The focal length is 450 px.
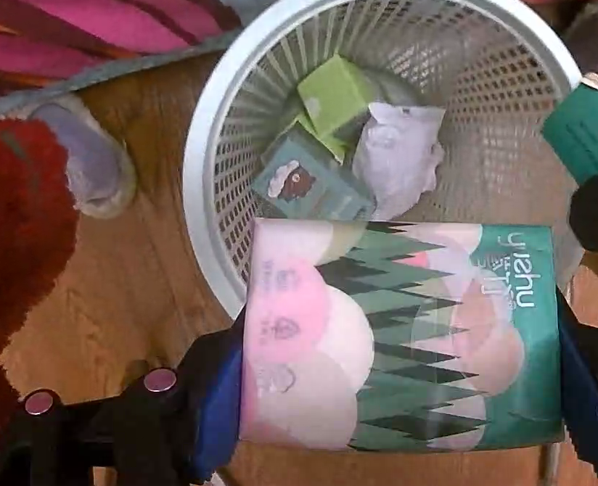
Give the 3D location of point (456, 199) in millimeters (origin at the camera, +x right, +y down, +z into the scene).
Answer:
(140, -38, 379)

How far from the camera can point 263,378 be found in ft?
0.292

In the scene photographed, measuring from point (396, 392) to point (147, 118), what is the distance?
406mm

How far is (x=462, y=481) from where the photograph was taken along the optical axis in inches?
23.00

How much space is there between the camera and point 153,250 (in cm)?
45.9

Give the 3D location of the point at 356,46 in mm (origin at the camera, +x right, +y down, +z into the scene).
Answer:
(40, -148, 312)

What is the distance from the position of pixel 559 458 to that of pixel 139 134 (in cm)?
73.8

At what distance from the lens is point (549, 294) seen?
3.37 inches

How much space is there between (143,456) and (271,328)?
3.8 centimetres

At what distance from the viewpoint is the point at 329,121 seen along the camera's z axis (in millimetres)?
340

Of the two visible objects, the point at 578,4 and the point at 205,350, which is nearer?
the point at 205,350

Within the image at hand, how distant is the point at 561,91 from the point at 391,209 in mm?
169

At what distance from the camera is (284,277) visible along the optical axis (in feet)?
0.307

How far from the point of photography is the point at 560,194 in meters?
0.251

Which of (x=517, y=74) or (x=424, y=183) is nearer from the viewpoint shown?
(x=517, y=74)

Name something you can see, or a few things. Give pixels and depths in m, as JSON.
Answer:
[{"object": "tissue pack", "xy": [403, 336], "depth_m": 0.087}]

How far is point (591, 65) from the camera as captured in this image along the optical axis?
0.345 meters

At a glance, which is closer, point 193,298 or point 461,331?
point 461,331
